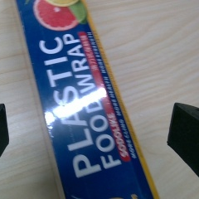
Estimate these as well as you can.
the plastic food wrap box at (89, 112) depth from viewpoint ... 104 mm
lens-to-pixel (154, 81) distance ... 197 mm
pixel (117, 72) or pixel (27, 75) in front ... pixel (27, 75)
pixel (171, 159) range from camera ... 176 mm
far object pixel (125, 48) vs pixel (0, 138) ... pixel (125, 48)
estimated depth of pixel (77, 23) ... 123 mm
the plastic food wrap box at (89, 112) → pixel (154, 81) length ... 115 mm
